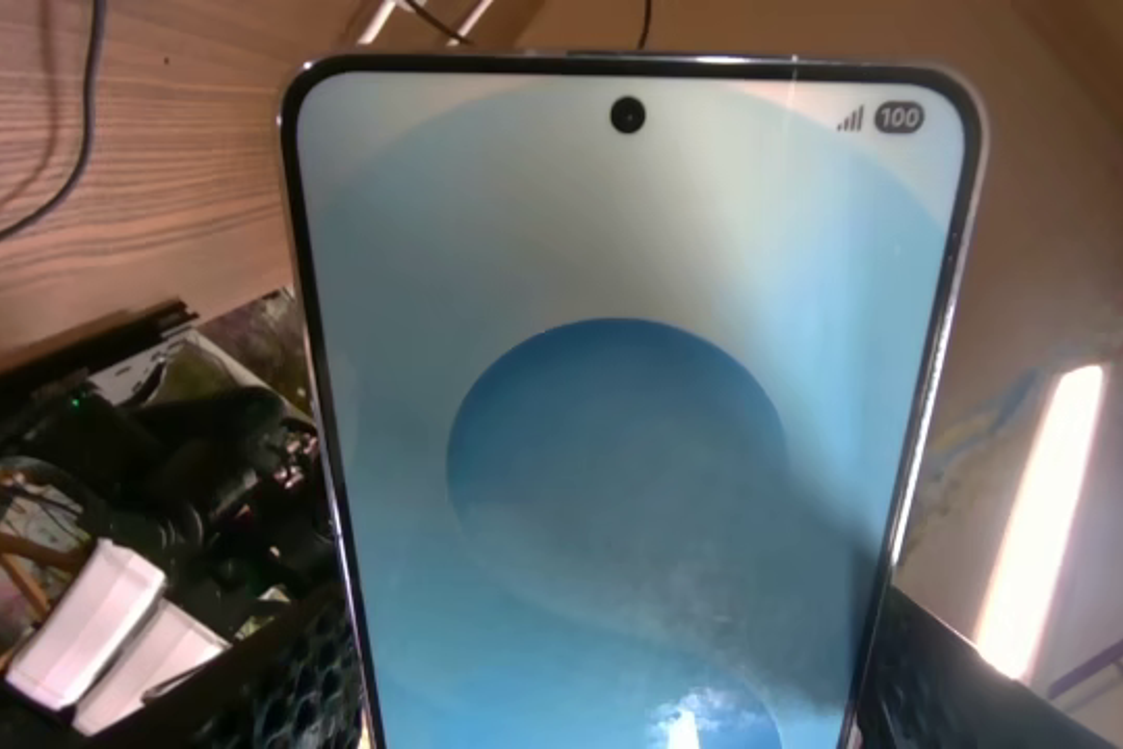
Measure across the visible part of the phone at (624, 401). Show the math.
True size: about 6.9 cm
Endpoints: (317, 401), (930, 401)
Apparent size = 930 - 317 = 613 px
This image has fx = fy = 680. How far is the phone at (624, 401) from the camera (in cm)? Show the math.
Depth = focal length * true size / apparent size = 680 * 6.9 / 613 = 7.7 cm
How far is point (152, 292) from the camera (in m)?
0.512
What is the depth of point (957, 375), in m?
0.904
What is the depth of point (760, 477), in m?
0.079
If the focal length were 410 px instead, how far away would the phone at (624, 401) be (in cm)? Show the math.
Depth = focal length * true size / apparent size = 410 * 6.9 / 613 = 4.6 cm
